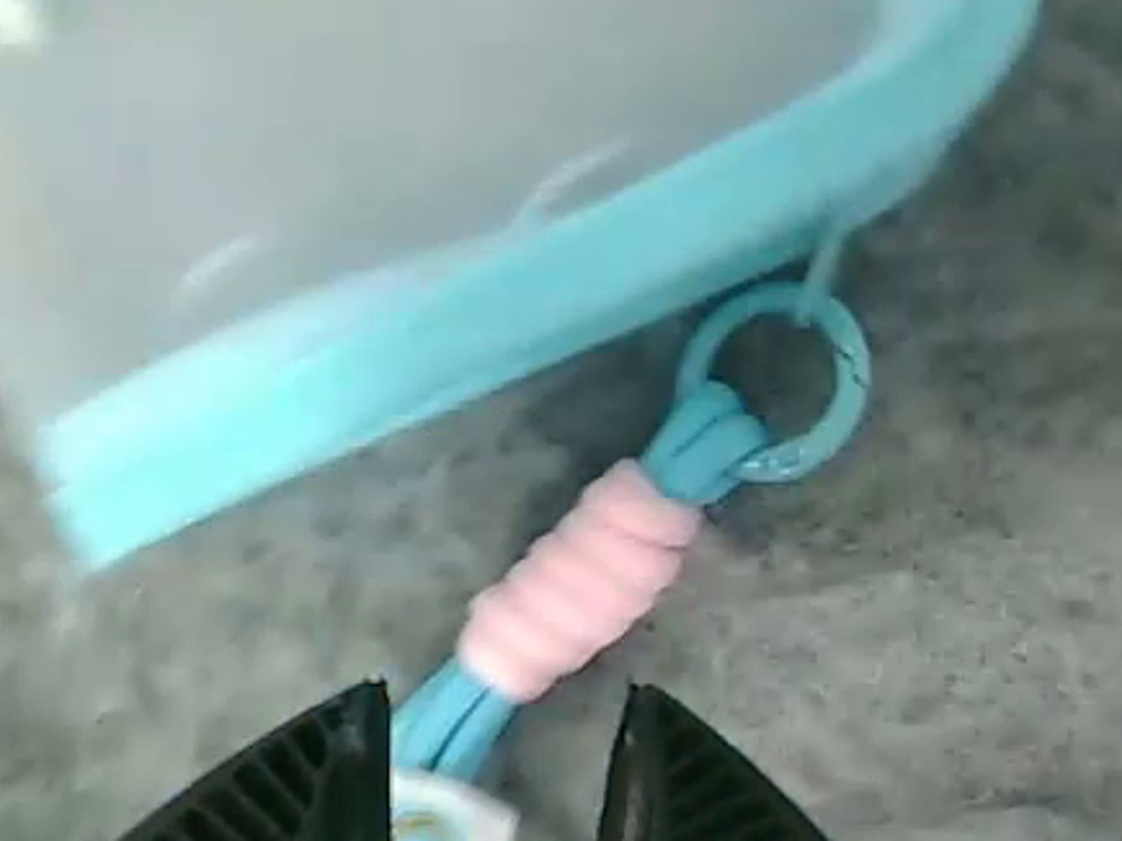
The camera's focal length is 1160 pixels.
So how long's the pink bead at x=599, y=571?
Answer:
About 35 millimeters
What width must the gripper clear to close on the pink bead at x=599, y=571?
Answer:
About 17 millimeters
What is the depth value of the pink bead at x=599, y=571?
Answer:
About 152 millimeters
